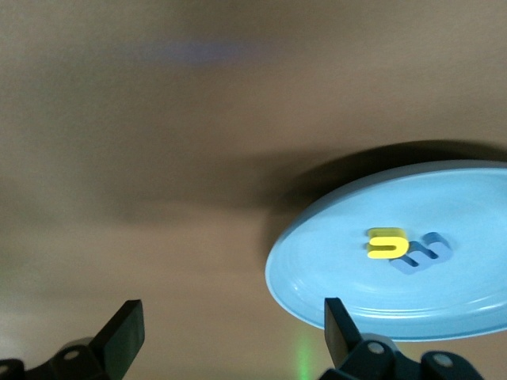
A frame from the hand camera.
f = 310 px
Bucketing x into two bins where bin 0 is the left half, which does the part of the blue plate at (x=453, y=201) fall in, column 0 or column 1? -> column 1
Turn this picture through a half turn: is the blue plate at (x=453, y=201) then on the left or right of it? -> left
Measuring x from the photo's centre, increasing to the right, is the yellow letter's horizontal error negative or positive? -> positive
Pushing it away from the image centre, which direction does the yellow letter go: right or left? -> right
